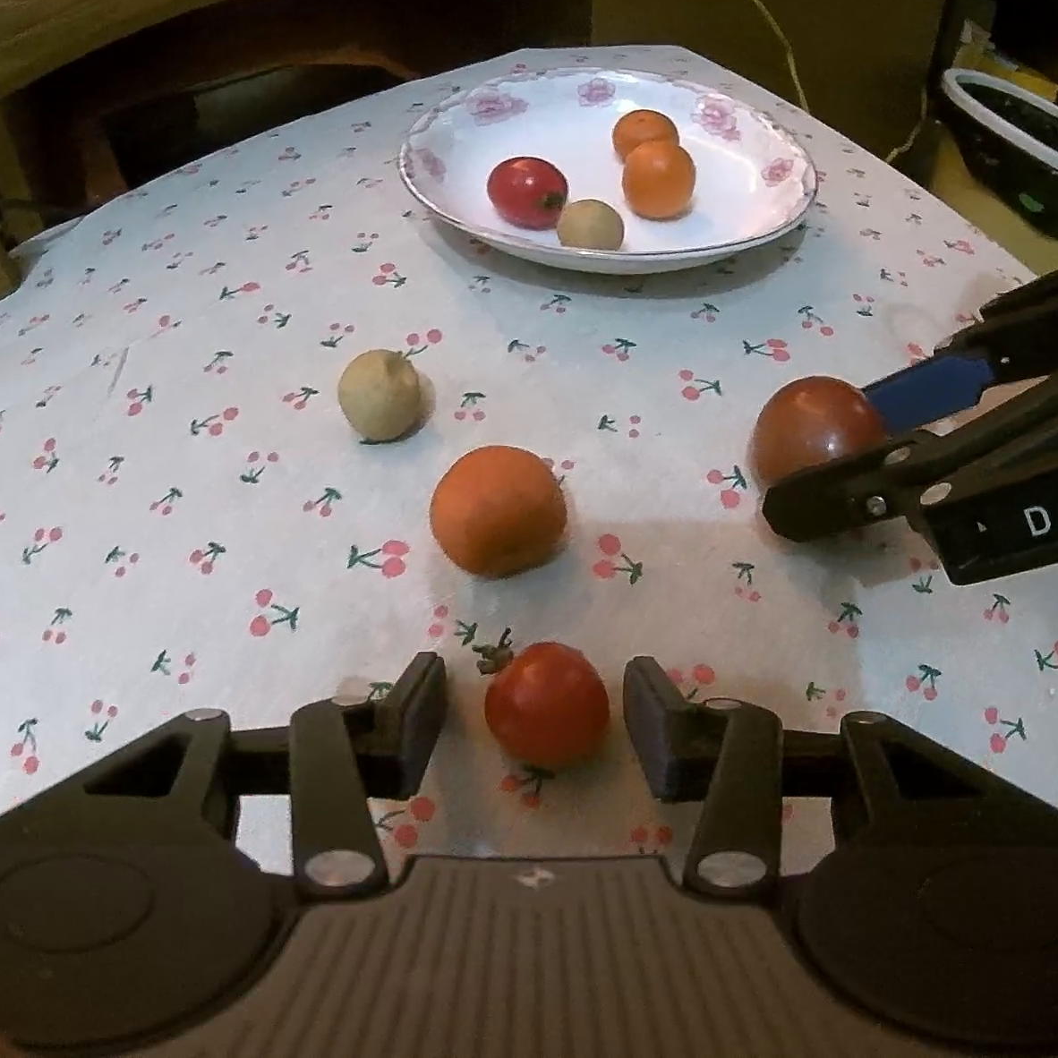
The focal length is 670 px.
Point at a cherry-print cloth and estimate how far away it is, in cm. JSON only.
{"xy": [133, 514], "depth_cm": 19.1}
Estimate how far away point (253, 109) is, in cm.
37.1
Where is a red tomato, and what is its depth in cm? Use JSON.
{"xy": [546, 708], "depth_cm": 13.4}
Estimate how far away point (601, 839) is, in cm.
14.2
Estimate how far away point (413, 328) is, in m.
0.235
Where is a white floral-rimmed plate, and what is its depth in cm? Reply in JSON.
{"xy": [755, 191], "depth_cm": 26.3}
